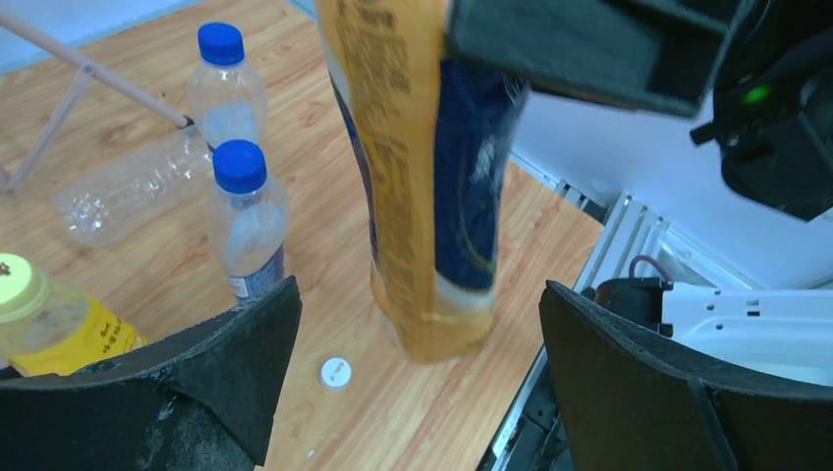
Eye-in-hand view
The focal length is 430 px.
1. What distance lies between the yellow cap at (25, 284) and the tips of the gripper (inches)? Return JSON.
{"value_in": 7.9}
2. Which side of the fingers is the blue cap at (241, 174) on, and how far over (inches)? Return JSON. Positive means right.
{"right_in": -4.2}
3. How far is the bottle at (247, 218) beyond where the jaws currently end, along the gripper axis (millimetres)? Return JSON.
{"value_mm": 106}
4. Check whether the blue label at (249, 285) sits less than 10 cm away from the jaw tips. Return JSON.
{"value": false}
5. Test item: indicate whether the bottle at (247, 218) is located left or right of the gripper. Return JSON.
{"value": "left"}
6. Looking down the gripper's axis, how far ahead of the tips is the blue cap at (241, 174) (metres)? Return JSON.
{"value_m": 0.106}
